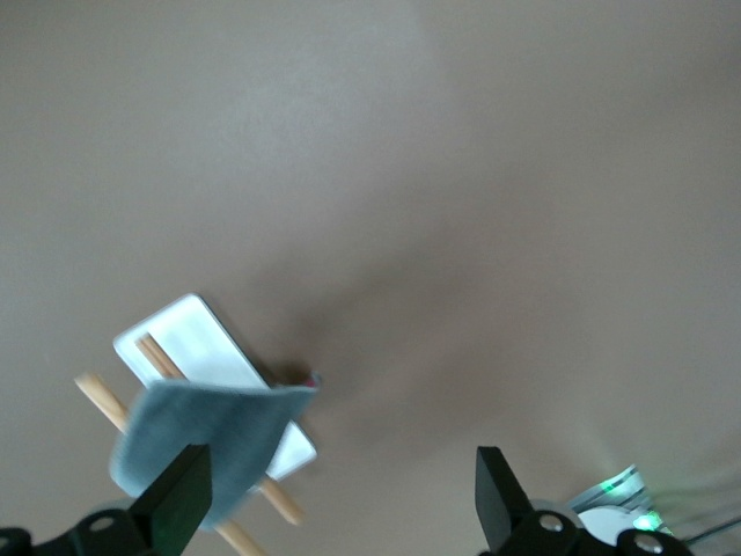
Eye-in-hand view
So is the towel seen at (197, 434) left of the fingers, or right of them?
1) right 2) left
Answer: 2) left
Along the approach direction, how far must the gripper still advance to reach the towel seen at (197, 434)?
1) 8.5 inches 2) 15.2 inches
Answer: 1) 8.5 inches
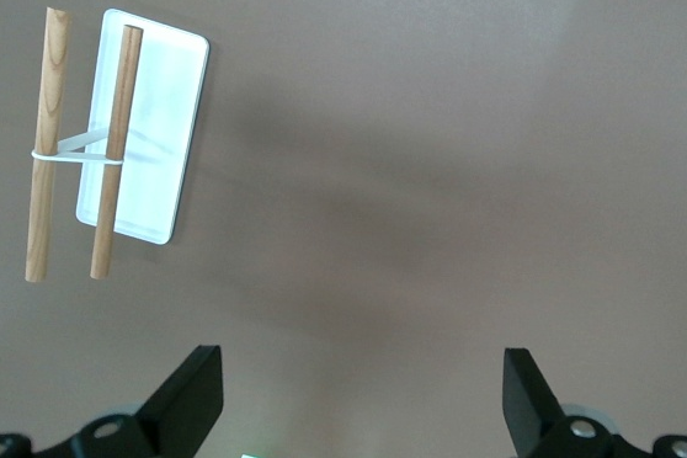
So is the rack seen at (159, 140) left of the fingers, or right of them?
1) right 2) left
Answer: 2) left
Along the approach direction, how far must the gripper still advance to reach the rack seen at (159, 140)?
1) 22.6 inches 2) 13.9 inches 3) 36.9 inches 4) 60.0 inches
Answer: 2) 13.9 inches
